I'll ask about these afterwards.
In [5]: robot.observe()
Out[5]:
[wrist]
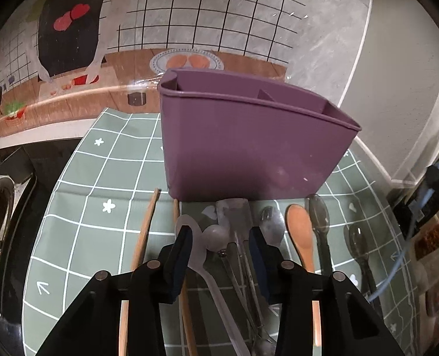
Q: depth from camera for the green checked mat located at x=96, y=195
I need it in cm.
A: 15.2
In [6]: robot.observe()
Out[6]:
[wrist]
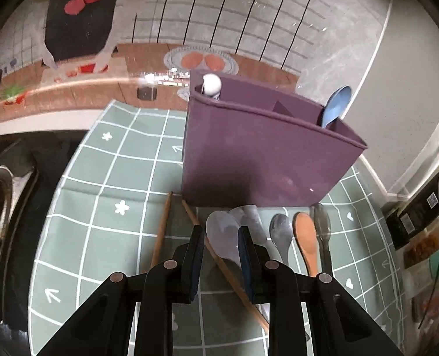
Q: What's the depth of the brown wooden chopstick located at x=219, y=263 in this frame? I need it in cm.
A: 13.9
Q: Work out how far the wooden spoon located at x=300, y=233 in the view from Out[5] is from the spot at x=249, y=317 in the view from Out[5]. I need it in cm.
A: 9.3
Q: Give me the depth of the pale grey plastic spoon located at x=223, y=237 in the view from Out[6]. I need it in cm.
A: 15.0
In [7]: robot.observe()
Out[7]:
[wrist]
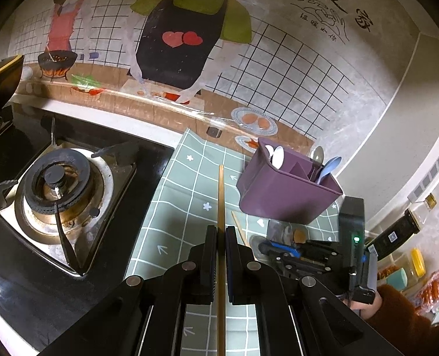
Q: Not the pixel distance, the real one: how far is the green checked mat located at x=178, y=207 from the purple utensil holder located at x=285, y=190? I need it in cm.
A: 16.7
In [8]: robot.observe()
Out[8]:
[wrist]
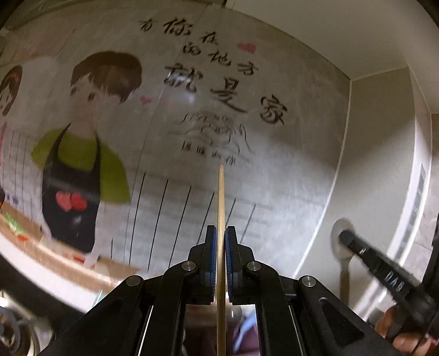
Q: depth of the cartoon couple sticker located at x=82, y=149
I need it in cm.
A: 24.9
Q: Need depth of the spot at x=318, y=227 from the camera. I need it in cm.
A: 36.5
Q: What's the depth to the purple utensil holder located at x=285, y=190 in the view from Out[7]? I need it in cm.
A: 26.6
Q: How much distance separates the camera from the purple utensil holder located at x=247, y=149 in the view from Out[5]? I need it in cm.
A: 13.4
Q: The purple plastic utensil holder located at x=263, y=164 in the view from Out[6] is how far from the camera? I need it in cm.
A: 13.9
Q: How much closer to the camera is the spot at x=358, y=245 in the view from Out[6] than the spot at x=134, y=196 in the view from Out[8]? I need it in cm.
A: 9.9
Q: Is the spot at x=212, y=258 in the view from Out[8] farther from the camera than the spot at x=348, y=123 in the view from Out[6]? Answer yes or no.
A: no
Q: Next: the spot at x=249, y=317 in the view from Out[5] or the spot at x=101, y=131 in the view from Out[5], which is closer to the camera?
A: spot at x=249, y=317 in the view from Out[5]
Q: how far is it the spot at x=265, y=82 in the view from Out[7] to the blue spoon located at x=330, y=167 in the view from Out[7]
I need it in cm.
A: 22.5
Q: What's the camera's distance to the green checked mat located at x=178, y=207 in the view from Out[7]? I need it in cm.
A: 25.7
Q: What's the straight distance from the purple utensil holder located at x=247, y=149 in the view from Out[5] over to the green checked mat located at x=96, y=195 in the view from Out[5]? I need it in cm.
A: 15.3
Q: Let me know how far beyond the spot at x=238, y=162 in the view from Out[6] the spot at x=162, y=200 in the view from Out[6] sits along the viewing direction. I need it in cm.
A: 3.1
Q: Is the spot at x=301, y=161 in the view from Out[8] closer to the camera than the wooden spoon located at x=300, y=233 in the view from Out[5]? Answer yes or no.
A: no
